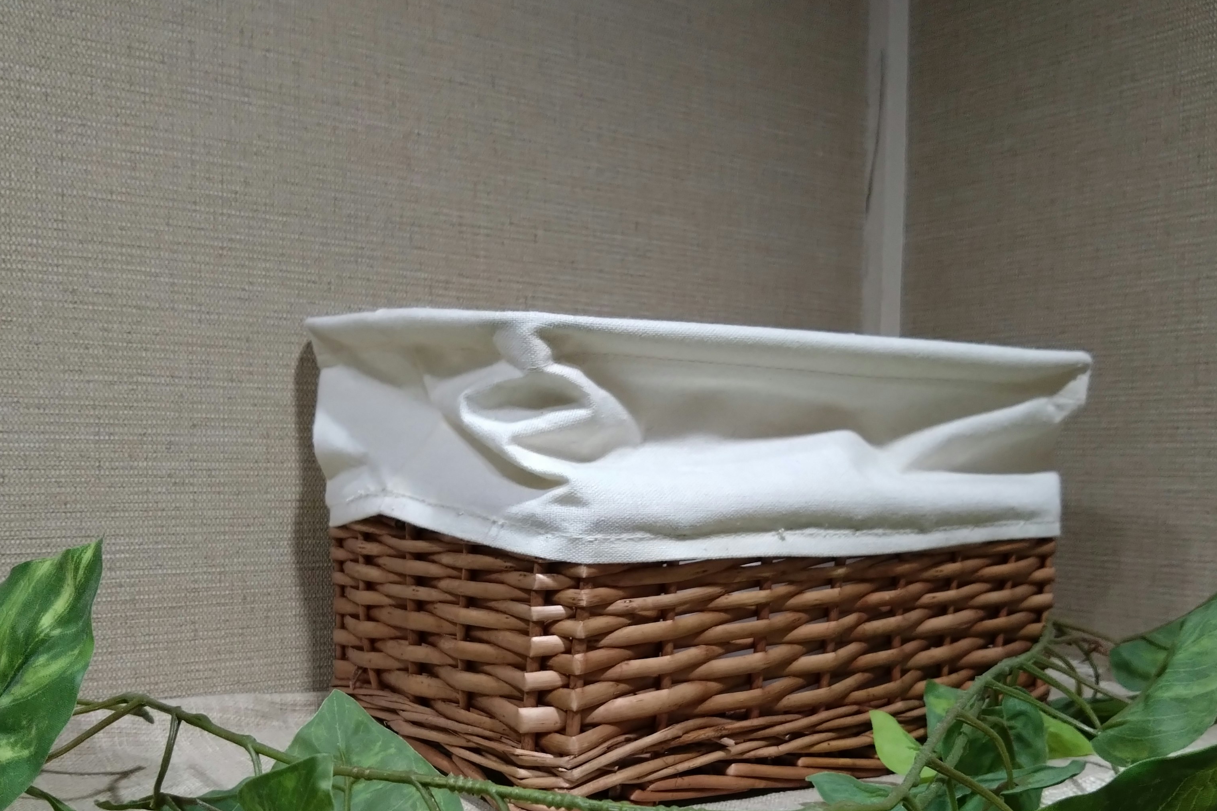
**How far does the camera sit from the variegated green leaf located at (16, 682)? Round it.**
0.49 m

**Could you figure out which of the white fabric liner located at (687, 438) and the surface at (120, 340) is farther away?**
The surface at (120, 340)

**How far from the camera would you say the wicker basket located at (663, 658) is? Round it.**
0.62 m

